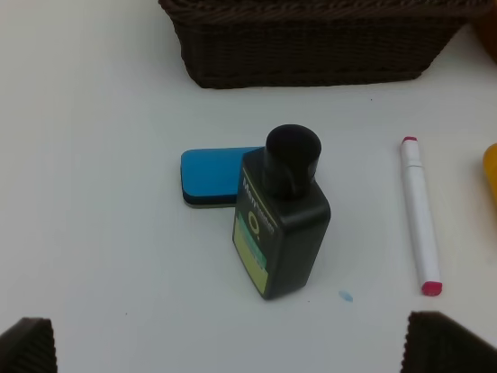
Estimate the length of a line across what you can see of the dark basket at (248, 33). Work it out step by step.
Actual span ≈ 24.6 cm
Opposite edges: (177, 34), (453, 34)
Span in pixels = 453 - 177 = 276 px
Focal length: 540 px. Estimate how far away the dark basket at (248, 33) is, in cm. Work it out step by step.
Distance from the camera = focal length · actual span / span in pixels = 540 · 24.6 / 276 = 48.1 cm
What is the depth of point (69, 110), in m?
0.498
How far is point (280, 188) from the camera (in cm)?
31.9
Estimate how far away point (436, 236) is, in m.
0.443
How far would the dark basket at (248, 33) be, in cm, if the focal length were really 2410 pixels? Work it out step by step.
Distance from the camera = focal length · actual span / span in pixels = 2410 · 24.6 / 276 = 214.8 cm
